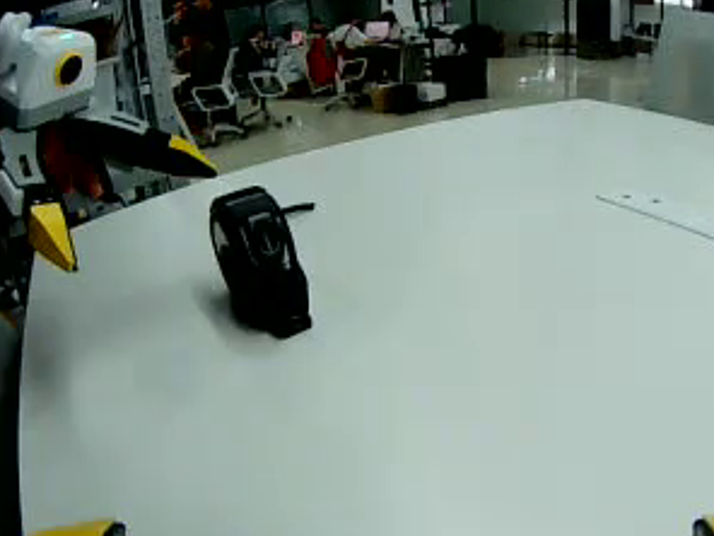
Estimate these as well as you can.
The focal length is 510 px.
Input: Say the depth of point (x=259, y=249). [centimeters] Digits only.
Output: 33.5
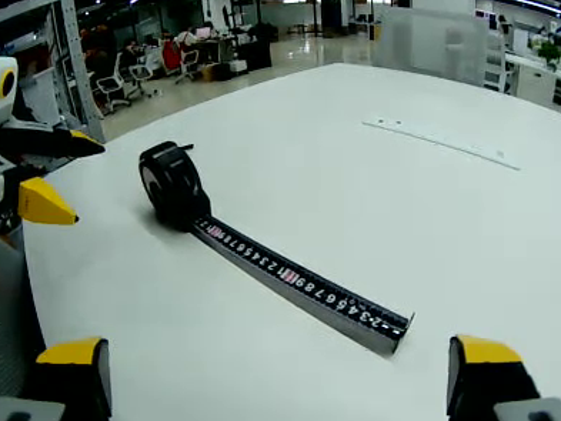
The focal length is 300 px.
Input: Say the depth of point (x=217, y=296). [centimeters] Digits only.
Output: 24.3
